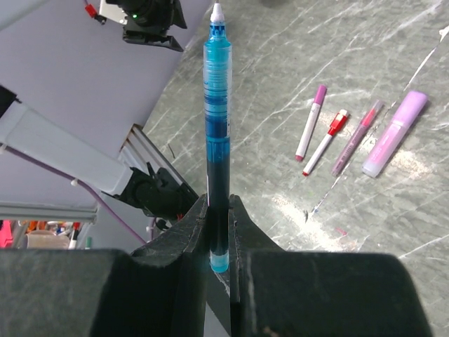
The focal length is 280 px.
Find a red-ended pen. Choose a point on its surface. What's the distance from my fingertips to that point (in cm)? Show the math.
Where the fingertips would meet: at (219, 201), depth ≈ 14.9 cm
Red-ended pen: at (340, 119), depth ≈ 40.0 cm
Ahead = object depth − fingertip depth = 40.0 − 14.9 = 25.1 cm
Right of the fingertips ≈ 16.7 cm
Down from the fingertips ≈ -8.8 cm
Total distance = √(ahead² + right² + down²) = √(25.1² + 16.7² + (-8.8)²) = 31.4 cm
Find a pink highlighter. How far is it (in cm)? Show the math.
Location: (415, 100)
Edge pixels: (366, 174), (420, 92)
Size in the image = √((420 − 366)² + (174 − 92)²) = 98 px
Real size ≈ 11.9 cm
Distance = focal length × real size / size in the image = 280 × 11.9 / 98 = 34.0 cm
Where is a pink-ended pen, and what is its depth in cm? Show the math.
Location: (320, 95)
Edge pixels: (298, 160), (323, 86)
Size in the image = √((323 − 298)² + (160 − 86)²) = 78 px
Real size ≈ 12.3 cm
Distance = focal length × real size / size in the image = 280 × 12.3 / 78 = 44.2 cm
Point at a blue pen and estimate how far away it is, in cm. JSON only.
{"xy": [217, 71], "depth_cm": 9.1}
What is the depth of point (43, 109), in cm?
60.6
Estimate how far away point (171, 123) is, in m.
0.668
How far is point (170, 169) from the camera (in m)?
0.634
